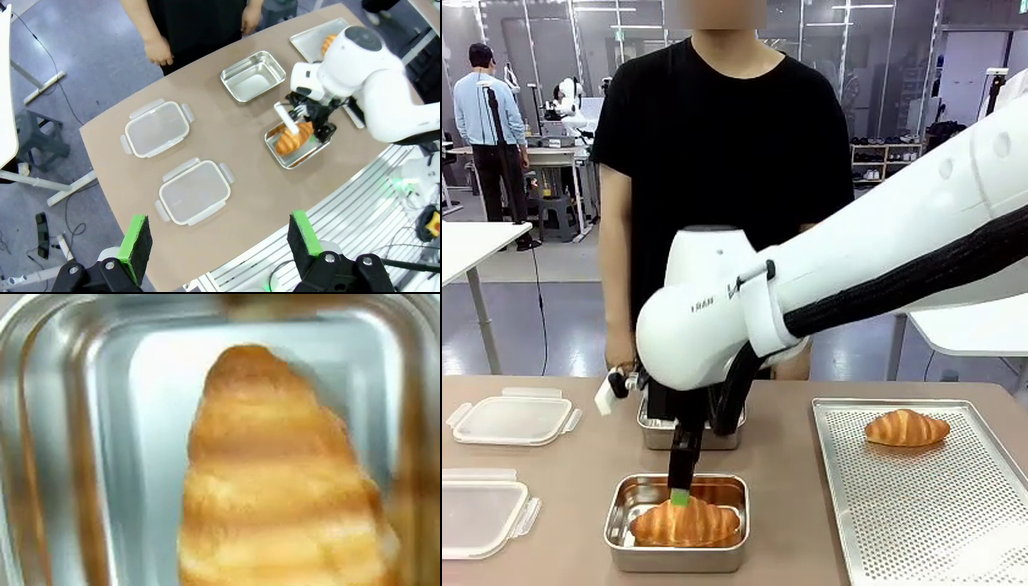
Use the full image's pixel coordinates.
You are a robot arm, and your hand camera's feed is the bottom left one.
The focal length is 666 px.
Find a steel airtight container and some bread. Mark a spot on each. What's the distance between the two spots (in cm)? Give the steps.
Steel airtight container: at (50, 531), depth ≈ 19.9 cm
Bread: at (282, 577), depth ≈ 18.4 cm
Gap across the image ≈ 7.4 cm
Depth gap = 19.9 - 18.4 = 1.5 cm
Straight-line distance = √(gap across the image² + depth gap²) = √(7.4² + 1.5²) = 7.6 cm
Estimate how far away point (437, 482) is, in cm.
18.5
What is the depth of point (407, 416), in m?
0.21
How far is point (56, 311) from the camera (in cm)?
16.7
